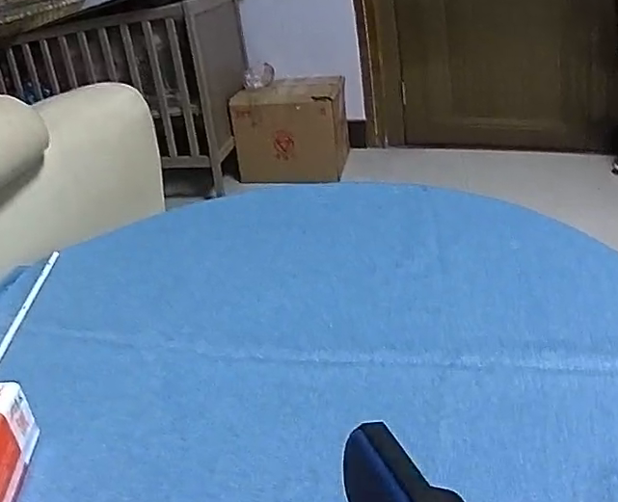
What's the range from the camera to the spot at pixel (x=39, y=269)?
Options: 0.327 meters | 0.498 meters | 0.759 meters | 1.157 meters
0.759 meters

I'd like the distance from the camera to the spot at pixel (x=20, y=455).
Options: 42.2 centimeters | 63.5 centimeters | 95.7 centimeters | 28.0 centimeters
42.2 centimeters

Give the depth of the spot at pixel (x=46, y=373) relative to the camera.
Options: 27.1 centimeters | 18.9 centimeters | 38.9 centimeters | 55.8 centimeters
55.8 centimeters

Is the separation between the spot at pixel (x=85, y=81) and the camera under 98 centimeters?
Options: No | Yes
No

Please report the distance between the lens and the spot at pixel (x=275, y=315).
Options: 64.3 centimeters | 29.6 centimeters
64.3 centimeters

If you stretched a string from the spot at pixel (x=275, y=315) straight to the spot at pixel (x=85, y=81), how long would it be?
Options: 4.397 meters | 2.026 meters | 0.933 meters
2.026 meters

